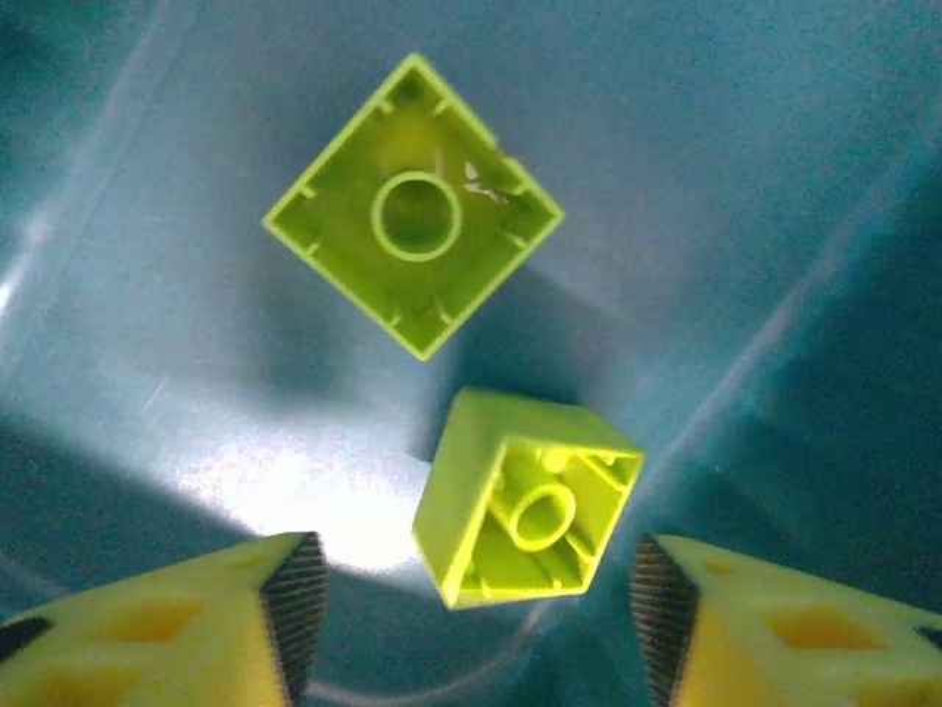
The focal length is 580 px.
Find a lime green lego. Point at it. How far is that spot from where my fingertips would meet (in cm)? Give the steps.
Where the fingertips would meet: at (478, 563), depth: about 9.3 cm
Lime green lego: at (414, 214), depth: about 9.9 cm
Ahead = object depth - fingertip depth = 9.9 - 9.3 = 0.6 cm
Right of the fingertips: about -1.1 cm
Down from the fingertips: about -5.8 cm
Straight-line distance = sqrt(ahead^2 + right^2 + down^2) = sqrt(0.6^2 + (-1.1)^2 + (-5.8)^2) = 5.9 cm
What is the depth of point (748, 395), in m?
0.13
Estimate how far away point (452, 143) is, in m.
0.09
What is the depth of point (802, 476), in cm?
11.1
